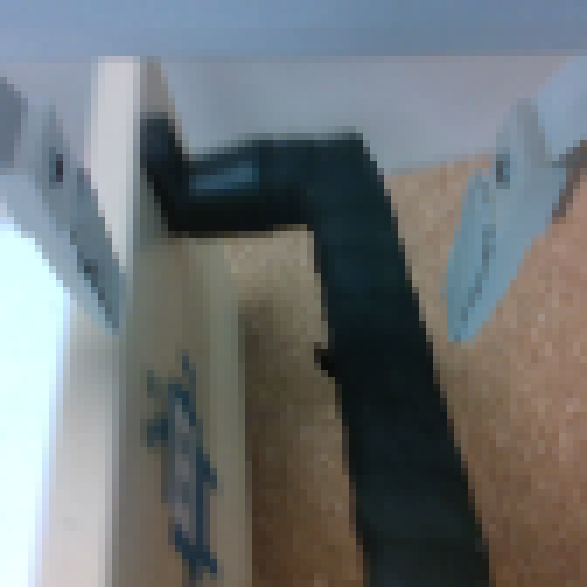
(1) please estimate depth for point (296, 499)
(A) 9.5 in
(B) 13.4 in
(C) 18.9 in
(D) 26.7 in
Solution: B
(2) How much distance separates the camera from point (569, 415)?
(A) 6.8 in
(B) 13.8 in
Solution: B
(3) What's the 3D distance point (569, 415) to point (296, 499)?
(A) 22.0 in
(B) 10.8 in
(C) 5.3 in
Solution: C
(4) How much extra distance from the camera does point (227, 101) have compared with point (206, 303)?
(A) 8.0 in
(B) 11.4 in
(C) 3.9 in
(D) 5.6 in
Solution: D
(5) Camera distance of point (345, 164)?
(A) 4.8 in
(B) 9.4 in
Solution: B
